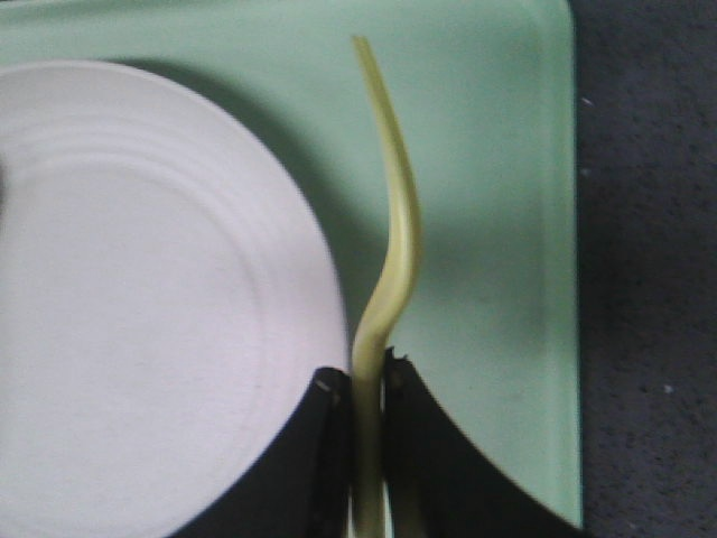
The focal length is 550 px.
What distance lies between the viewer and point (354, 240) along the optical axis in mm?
218

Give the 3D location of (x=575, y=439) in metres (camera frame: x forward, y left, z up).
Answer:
(0.206, -0.082, -0.068)

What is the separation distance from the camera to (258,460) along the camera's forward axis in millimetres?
79

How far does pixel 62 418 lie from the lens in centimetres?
23.0

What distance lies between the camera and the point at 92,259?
0.745 ft

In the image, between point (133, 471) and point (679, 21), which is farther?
point (133, 471)

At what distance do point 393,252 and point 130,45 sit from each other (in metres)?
0.17

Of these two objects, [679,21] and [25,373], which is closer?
[679,21]

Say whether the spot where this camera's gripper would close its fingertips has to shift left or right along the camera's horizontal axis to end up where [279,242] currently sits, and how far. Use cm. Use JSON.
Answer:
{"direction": "left", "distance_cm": 3.2}

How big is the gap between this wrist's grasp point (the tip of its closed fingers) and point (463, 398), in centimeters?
10.9

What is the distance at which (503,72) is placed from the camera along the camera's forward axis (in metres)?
0.21

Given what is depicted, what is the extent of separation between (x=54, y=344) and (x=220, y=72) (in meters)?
0.13

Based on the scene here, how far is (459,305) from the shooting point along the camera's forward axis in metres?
0.21

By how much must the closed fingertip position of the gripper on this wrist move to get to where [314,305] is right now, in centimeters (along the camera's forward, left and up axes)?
(8.7, 1.8, 1.4)

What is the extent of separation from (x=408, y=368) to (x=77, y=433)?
17.9 cm

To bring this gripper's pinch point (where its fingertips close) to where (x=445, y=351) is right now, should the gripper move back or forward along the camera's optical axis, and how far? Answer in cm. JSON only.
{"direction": "forward", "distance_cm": 9.9}

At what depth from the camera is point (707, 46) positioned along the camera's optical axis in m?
0.21

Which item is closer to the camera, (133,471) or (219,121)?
(219,121)

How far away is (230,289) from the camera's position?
222mm

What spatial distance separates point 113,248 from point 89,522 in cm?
11.4

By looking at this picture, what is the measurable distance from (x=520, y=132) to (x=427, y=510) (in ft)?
0.57

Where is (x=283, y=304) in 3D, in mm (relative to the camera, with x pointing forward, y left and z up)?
(218, 28, -19)

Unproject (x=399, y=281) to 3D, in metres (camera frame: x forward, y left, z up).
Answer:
(0.111, -0.009, -0.005)

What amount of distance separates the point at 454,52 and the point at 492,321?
0.10m

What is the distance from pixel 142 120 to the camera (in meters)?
0.22
